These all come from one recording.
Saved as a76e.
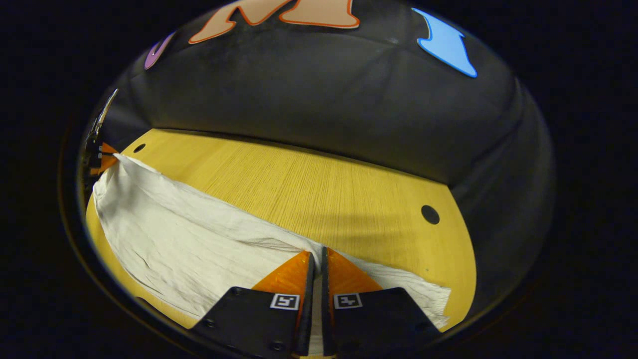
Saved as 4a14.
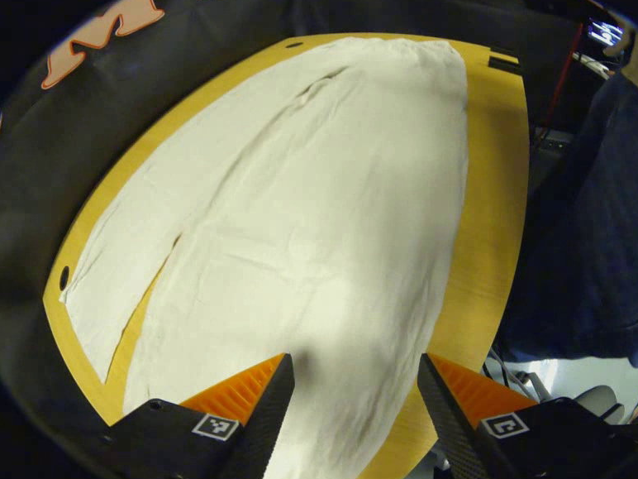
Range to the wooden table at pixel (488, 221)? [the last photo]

about 18.1 cm

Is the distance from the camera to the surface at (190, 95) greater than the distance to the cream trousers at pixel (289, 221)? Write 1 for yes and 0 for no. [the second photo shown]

1

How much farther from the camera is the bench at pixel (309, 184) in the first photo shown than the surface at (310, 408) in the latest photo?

11.5 cm

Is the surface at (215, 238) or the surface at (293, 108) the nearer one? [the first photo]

the surface at (215, 238)

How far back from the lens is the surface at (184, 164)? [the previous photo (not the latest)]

about 22.7 cm

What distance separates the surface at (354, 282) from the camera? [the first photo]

about 8.5 cm

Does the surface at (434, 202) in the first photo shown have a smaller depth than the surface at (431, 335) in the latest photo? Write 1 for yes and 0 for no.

0

